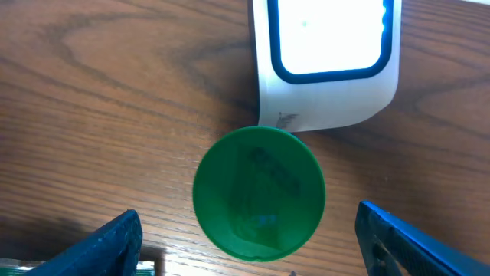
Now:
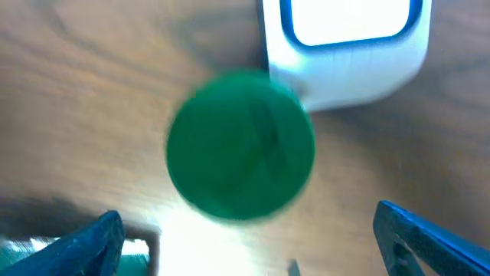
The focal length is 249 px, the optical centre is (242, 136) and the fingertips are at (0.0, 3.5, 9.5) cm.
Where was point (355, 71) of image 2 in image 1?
[337, 99]
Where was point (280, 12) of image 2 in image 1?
[270, 47]
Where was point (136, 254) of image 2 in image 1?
[142, 270]
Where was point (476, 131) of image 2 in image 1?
[451, 146]
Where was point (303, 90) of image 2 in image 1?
[292, 115]
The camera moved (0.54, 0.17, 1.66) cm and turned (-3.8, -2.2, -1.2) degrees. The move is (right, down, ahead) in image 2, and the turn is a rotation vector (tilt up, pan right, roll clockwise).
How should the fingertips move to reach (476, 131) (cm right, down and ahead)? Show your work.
In image 1: (451, 146)
Lens distortion: small
With the camera's turn undone = (451, 146) rotated by (3.8, 2.2, 1.2) degrees = (468, 134)
Parallax in x = 468 - 476 = -8 px, too small to triangulate
Depth ≈ 19.2 cm
Right of the camera ≈ 18.2 cm
Down from the camera ≈ -0.4 cm
Offset = (right, down, depth) - fingertips = (18.2, -0.4, 19.2) - (0.0, 3.5, 9.5) = (18.2, -3.9, 9.7) cm
Between the fingers? no
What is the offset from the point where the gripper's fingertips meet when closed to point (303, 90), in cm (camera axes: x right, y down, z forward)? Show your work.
In image 1: (292, 115)
Lens distortion: small
With the camera's turn undone = (292, 115) rotated by (3.8, 2.2, 1.2) degrees = (303, 99)
Parallax in y = 99 - 90 = 9 px, too small to triangulate
Depth ≈ 14.3 cm
Right of the camera = (x - centre x) × depth / focal length = (303 - 242) × 14.3 / 249 = 3.5 cm
Down from the camera = (y - centre y) × depth / focal length = (90 - 136) × 14.3 / 249 = -2.6 cm
Offset = (right, down, depth) - fingertips = (3.5, -2.6, 14.3) - (0.0, 3.5, 9.5) = (3.5, -6.1, 4.8) cm
Between the fingers? no
